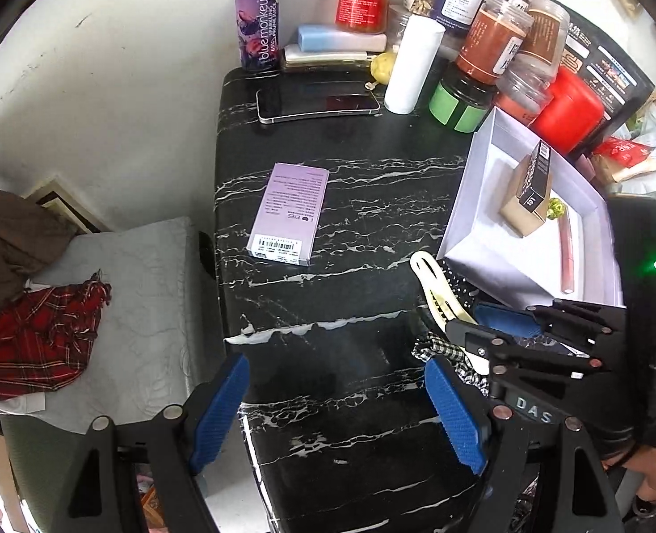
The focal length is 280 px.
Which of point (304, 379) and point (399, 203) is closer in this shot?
point (304, 379)

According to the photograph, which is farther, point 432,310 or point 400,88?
point 400,88

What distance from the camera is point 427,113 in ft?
1.001

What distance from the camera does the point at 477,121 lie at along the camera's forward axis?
0.270 metres

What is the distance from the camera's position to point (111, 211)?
1.754ft

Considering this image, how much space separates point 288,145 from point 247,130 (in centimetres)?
5.5

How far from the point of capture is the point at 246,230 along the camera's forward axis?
0.226 m

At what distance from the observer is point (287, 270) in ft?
0.710

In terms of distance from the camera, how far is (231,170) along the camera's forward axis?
0.810ft

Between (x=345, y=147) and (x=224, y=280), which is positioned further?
(x=345, y=147)

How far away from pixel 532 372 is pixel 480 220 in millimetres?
188

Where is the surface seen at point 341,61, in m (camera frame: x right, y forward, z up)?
(0.017, 0.304, 0.287)

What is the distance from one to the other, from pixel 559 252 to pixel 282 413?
0.349 metres

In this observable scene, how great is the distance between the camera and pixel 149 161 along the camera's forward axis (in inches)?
17.71

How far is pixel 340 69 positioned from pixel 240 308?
13.46 inches

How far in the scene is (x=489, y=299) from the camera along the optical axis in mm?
225

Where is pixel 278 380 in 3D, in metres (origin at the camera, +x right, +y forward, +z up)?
(-0.037, 0.187, -0.084)
